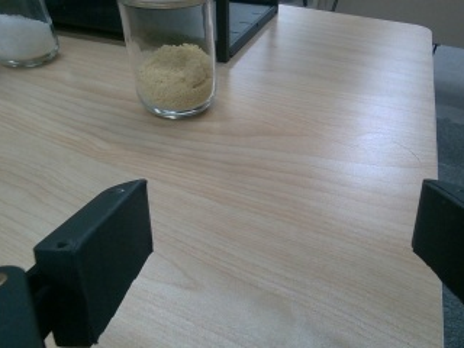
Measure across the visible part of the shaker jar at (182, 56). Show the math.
Physical size ≈ 5.7 cm
Edge pixels: (130, 60), (214, 55)
Size in the image = sqrt((214 - 130)^2 + (60 - 55)^2) = 84 px
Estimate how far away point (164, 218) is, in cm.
16.6
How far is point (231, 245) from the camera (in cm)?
15.5
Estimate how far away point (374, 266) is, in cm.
15.0
